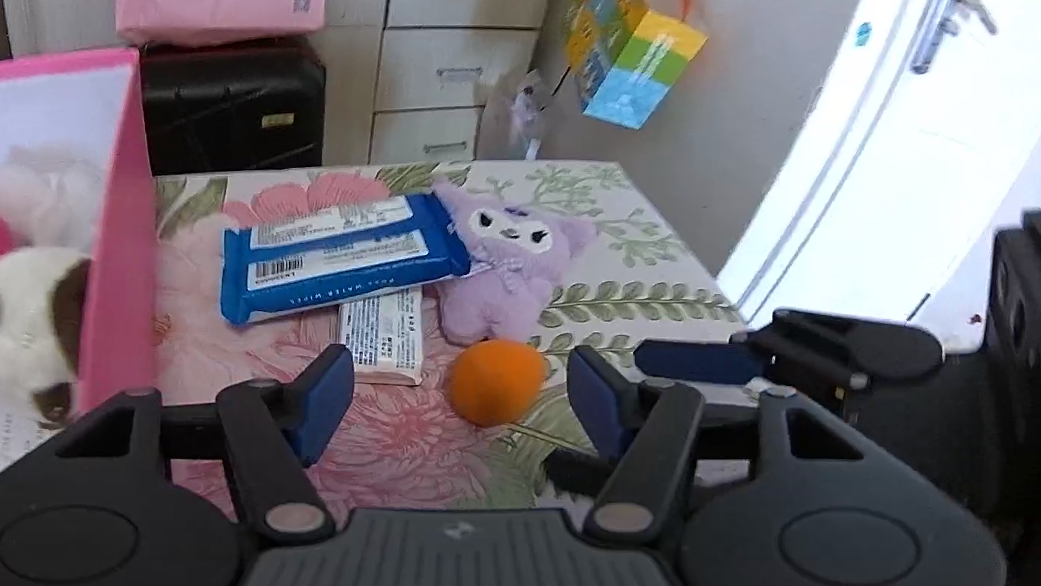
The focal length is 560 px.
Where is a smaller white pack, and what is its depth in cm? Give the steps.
Pixel: (380, 337)
Edge pixels: (337, 340), (423, 337)
Size in the image = sqrt((423 - 337)^2 + (340 - 337)^2) = 86 px
True size ≈ 4.1 cm
Distance = focal length * true size / size in the image = 560 * 4.1 / 86 = 26.7 cm
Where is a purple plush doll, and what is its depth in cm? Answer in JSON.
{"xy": [510, 262], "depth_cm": 30.2}
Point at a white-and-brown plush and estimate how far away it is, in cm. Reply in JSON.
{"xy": [27, 322], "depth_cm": 16.2}
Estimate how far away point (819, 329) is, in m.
0.192
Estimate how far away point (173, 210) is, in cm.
32.6
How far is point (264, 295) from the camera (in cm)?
25.6
